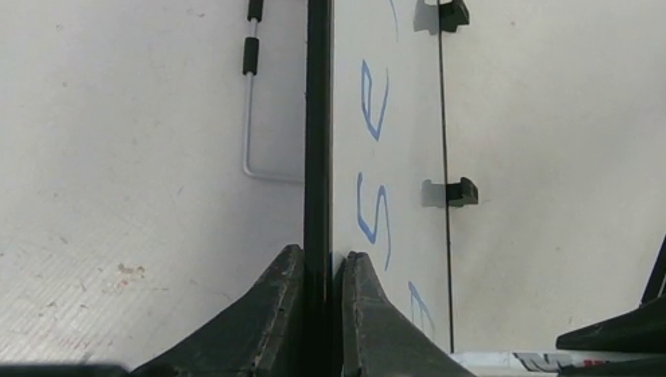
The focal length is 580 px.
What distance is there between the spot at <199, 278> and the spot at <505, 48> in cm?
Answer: approx. 32.3 centimeters
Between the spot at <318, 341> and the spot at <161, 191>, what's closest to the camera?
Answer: the spot at <318, 341>
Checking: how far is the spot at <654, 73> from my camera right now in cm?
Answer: approx. 56.2 centimeters
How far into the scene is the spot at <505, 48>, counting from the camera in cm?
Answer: approx. 50.2 centimeters
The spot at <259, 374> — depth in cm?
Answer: approx. 7.2 centimeters
